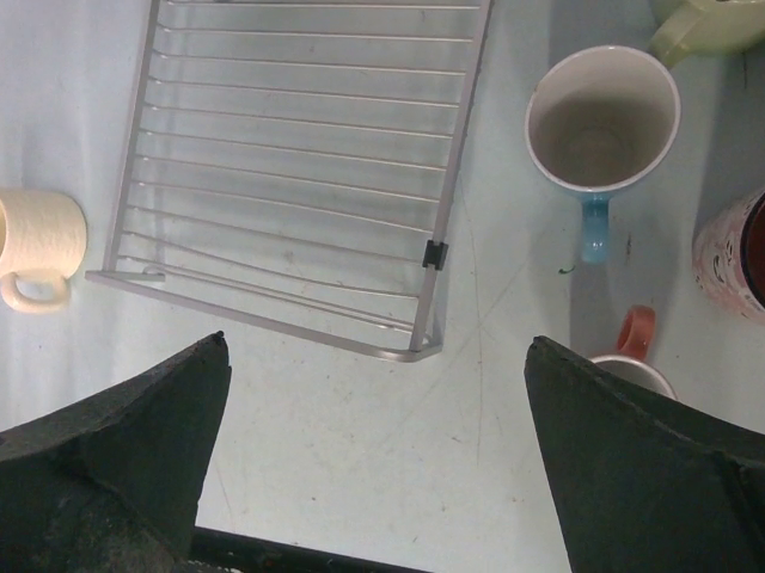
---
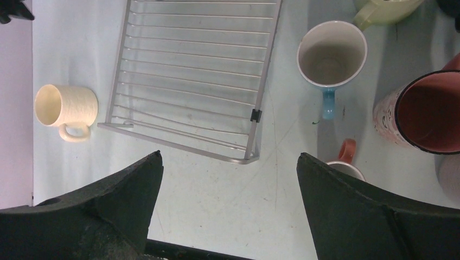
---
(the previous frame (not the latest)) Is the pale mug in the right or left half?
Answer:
Right.
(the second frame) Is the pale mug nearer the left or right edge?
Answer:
Right.
